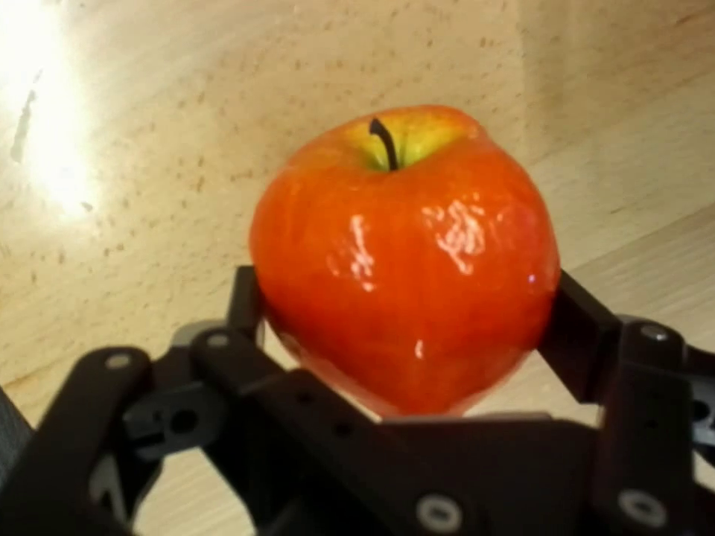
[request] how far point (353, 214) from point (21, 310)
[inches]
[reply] 6.6 inches
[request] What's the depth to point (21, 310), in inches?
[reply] 8.6 inches
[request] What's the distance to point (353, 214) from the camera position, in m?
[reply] 0.133 metres
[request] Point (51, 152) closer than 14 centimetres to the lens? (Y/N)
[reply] N
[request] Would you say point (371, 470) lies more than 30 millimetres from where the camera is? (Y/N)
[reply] Y
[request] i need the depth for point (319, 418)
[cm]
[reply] 8.6 centimetres
